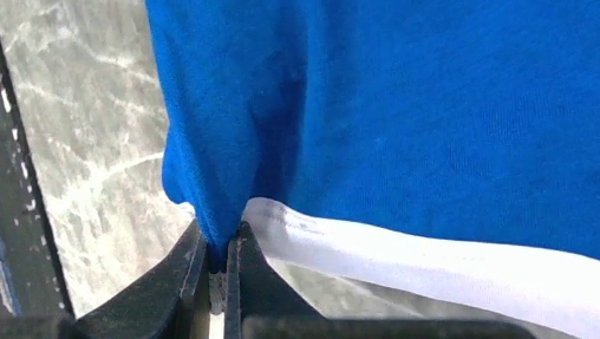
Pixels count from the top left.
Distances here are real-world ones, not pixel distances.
Q1. Calculate the distance from the spot at pixel (416, 235) to the spot at pixel (437, 143). Round it.
A1. 3 cm.

Q2. Report the depth value at the spot at pixel (546, 286). Round it.
A2. 14 cm.

Q3. In three-dimensional space, how far apart are the spot at pixel (429, 121) and the spot at pixel (540, 117)? Round it.
A3. 3 cm.

Q4. How much is the distance from the spot at pixel (451, 318) to the spot at pixel (546, 286)? Round it.
A4. 3 cm.

Q5. From where this photo was taken, how far away is the spot at pixel (451, 318)? Round it.
A5. 16 cm.

Q6. Depth to the spot at pixel (540, 117), please. Round it.
A6. 13 cm.

